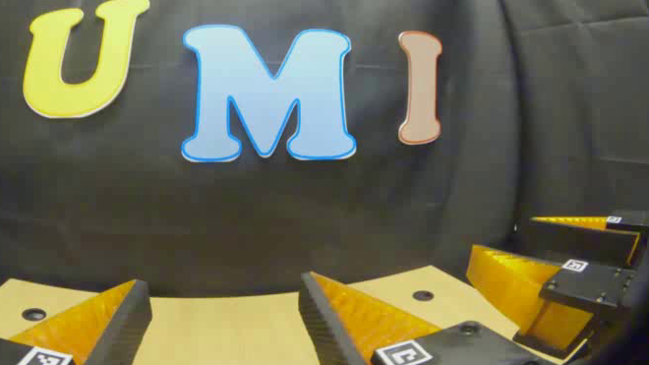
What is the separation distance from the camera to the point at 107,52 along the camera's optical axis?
547mm

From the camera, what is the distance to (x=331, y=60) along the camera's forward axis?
732 millimetres

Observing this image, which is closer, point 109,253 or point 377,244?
point 109,253

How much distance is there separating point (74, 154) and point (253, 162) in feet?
1.464

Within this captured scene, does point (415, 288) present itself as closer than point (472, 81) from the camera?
Yes

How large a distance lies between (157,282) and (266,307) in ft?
0.986

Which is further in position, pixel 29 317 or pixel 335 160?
pixel 335 160

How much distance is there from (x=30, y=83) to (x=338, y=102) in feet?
2.644

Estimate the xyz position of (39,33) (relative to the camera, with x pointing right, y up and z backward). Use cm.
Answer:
(-70.3, 42.3, -45.6)

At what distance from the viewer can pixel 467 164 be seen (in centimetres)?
96.5

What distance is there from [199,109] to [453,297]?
2.706ft

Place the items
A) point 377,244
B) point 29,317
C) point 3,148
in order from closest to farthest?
point 29,317 < point 3,148 < point 377,244

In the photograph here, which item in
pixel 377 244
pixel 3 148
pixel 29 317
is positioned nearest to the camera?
pixel 29 317

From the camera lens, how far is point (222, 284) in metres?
0.756

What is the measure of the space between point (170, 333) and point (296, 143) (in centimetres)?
55.0

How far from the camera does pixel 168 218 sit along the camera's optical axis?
680 mm

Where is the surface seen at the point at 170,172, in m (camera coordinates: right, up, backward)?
(-0.354, 0.020, -0.661)

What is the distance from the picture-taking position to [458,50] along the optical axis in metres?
0.916

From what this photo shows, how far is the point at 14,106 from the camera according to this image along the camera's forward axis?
0.470 metres

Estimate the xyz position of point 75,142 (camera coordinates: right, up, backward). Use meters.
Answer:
(-0.581, 0.092, -0.559)

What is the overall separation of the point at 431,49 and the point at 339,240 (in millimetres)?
676

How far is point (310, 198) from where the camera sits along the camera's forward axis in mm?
792

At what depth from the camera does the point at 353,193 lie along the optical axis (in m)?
0.830
